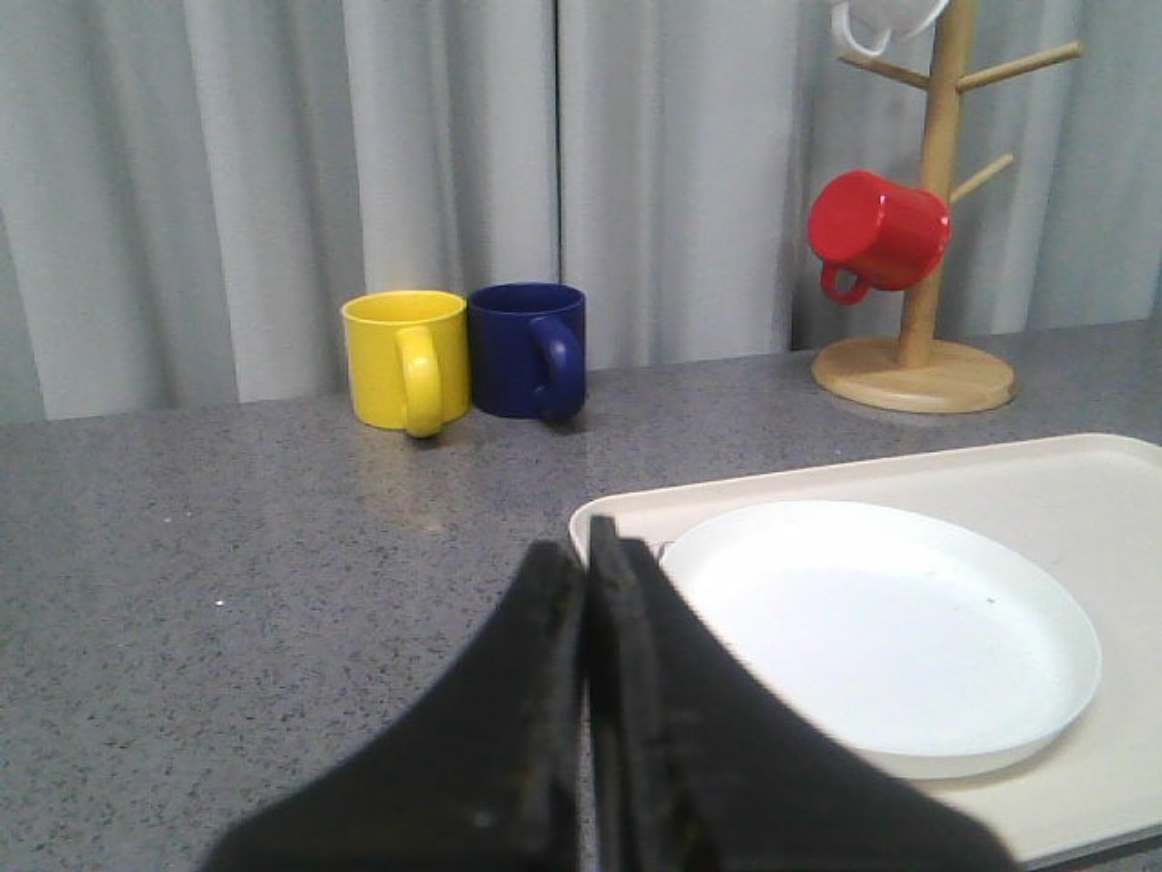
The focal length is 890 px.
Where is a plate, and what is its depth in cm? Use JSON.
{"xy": [910, 634], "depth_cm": 40.3}
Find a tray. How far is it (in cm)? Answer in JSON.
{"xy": [1072, 500], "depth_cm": 51.7}
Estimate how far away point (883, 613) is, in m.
0.418
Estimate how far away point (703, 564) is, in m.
0.448
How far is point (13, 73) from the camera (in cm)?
58.2
